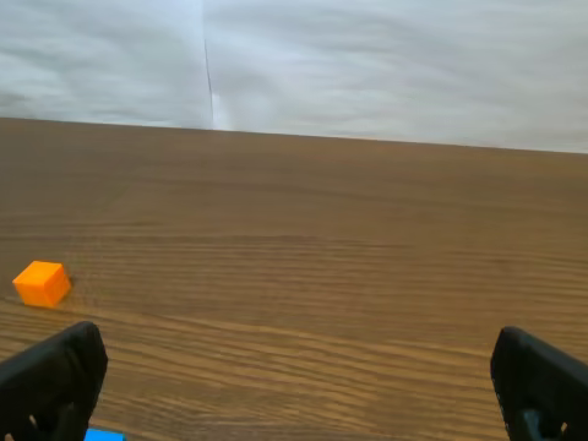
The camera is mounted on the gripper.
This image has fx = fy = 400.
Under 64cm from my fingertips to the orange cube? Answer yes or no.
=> Yes
